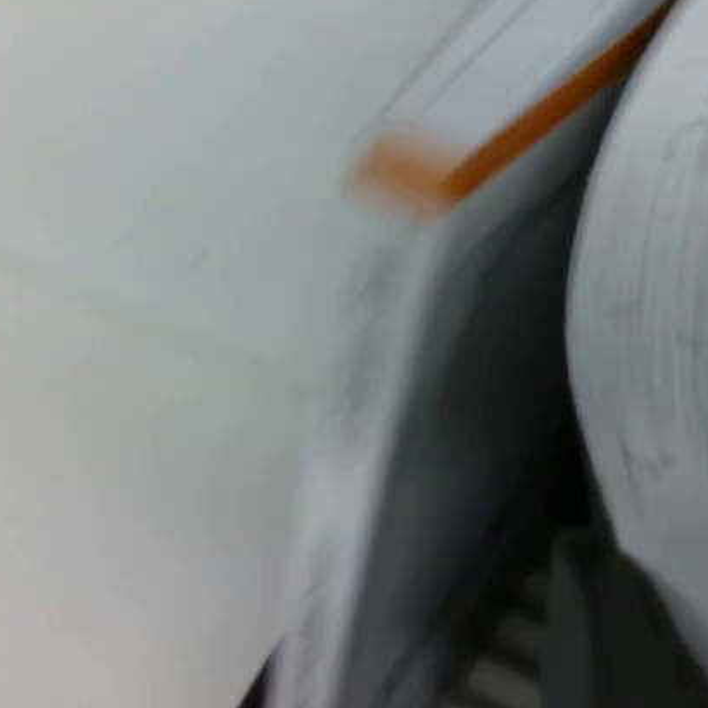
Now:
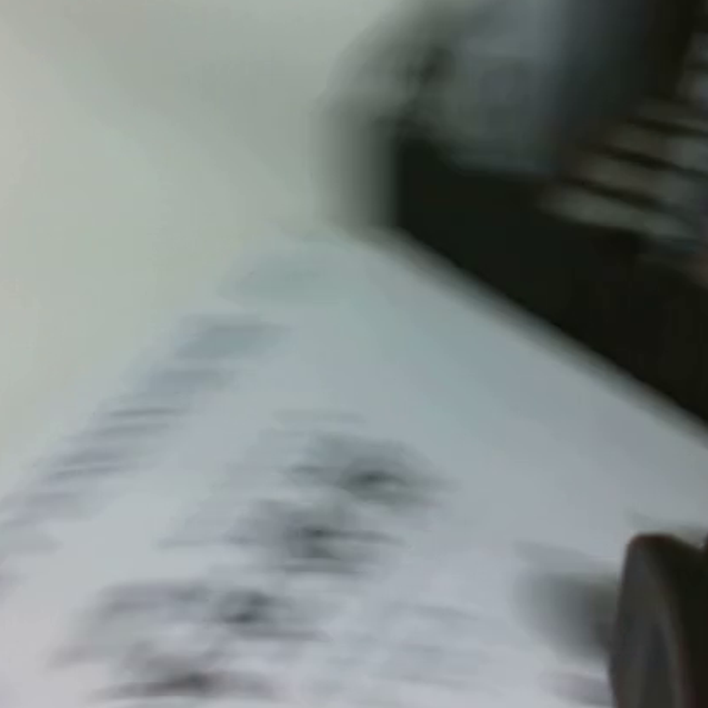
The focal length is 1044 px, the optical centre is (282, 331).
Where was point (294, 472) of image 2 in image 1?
out of view
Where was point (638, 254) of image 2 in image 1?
out of view
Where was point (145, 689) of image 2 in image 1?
out of view
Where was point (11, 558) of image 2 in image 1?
out of view
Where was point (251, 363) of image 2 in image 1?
out of view
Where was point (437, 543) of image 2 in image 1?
out of view
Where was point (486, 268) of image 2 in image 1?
out of view
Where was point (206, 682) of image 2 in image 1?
out of view
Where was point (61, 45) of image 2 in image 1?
out of view
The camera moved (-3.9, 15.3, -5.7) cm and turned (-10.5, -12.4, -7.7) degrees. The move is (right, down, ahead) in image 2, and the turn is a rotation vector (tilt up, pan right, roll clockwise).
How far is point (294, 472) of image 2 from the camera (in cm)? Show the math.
Same point in image 1: out of view, so can't triangulate
Depth by eye ≈ 28.7 cm
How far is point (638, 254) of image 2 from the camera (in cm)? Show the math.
Same point in image 1: out of view, so can't triangulate
Depth by eye ≈ 27.3 cm
